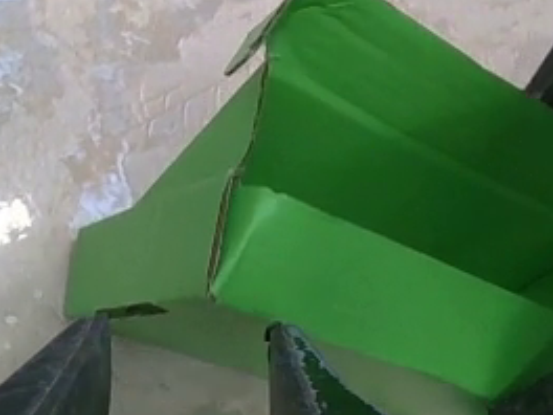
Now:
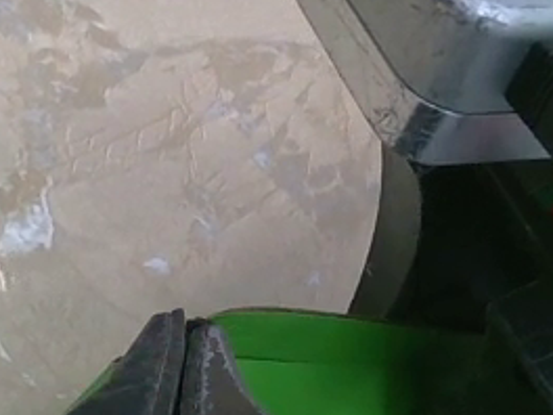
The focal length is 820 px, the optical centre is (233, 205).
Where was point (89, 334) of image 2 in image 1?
hidden
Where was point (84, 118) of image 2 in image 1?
[158, 73]
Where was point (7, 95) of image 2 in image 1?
[75, 49]
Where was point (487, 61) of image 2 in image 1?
moved
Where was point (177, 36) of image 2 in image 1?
out of view
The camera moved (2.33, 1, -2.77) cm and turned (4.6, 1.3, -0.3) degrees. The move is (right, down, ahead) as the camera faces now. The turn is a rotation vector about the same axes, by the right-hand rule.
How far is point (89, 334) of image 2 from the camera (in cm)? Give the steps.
In image 1: hidden, so can't triangulate
Estimated depth ≈ 25.8 cm
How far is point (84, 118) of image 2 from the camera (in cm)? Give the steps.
In image 1: (158, 73)
Lens distortion: small
With the camera's turn undone = (158, 73) rotated by (-4.6, -1.3, 0.3) degrees = (141, 139)
Disparity in x = 141 − 84 = 57 px
Pixels from centre = 141 − 233 = -92 px
Depth = (focal length × move right − pixels from centre × move ahead) / disparity = (820 × 2.33 − (-92) × (-2.77)) / 57 = (1910.6 − 254.84) / 57 = 1655.76 / 57 = 29.0 cm
